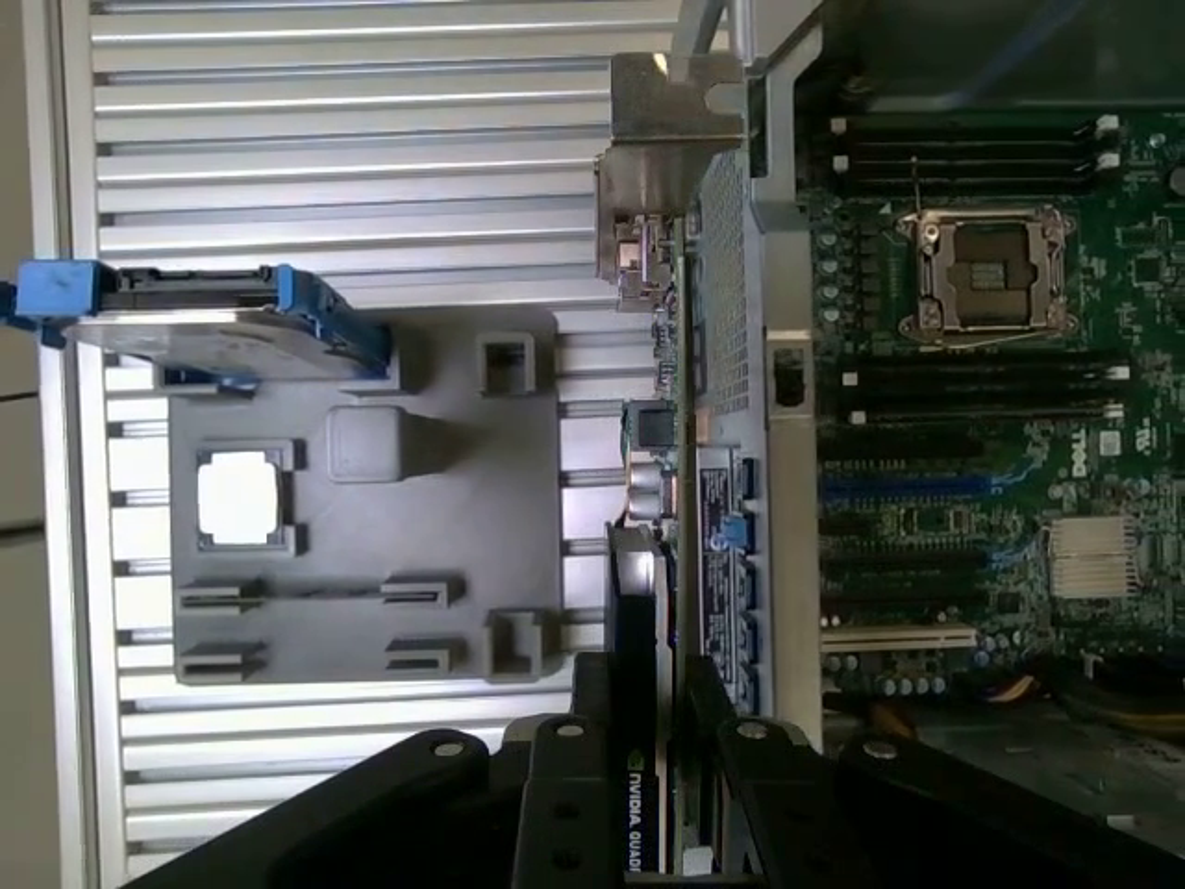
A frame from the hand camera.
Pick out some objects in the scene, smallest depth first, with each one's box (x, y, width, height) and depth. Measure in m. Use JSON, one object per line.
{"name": "gray plastic block", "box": [178, 641, 89, 42], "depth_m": 0.384}
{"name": "gray plastic block", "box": [476, 332, 61, 66], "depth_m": 0.392}
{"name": "gray plastic block", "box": [339, 326, 91, 74], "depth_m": 0.396}
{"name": "green motherboard", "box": [811, 111, 374, 584], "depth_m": 0.398}
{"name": "gray plastic block", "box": [168, 307, 395, 375], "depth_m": 0.410}

